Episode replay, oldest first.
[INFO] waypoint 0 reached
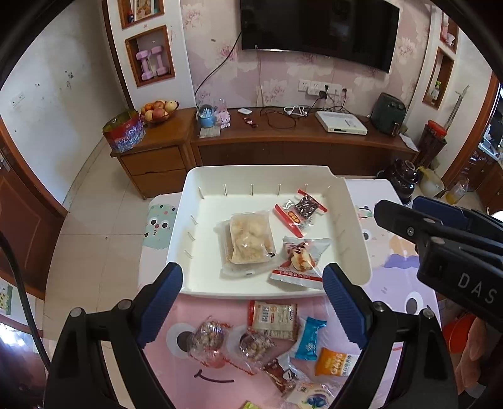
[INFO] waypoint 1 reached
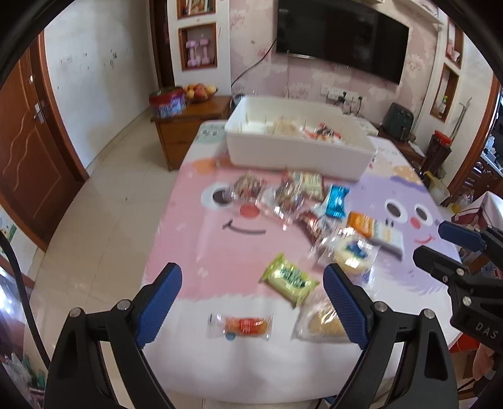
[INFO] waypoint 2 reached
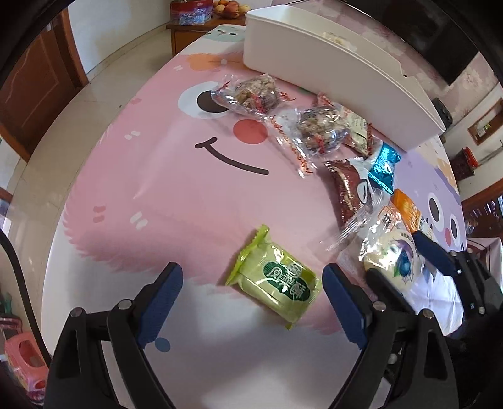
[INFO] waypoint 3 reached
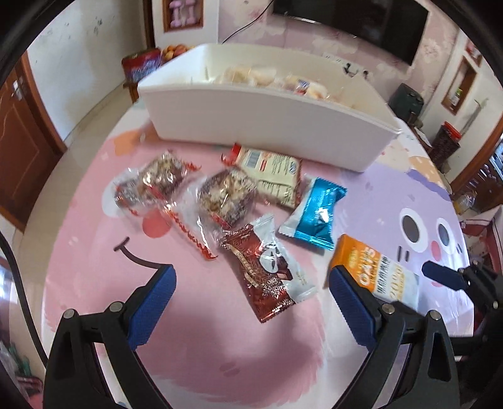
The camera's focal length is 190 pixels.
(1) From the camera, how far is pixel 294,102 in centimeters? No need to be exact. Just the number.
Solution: 16
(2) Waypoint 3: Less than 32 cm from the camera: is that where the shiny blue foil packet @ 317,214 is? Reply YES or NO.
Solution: YES
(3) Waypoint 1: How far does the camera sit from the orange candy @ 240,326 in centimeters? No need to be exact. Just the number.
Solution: 20
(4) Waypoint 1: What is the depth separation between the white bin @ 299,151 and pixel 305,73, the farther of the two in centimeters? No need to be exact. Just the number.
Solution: 84
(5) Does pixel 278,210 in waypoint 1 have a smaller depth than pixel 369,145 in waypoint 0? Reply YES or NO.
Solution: YES
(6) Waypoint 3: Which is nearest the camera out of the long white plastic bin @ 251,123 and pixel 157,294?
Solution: pixel 157,294
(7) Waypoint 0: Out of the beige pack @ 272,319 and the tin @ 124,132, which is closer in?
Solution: beige pack
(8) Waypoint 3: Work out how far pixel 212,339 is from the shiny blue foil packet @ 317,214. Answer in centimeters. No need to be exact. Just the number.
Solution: 14
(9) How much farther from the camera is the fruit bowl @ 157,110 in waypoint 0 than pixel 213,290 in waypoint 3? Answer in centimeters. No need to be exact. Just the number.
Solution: 78
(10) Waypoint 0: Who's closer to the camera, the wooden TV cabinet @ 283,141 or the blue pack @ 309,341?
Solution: blue pack
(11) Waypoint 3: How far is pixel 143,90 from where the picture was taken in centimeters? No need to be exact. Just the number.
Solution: 16
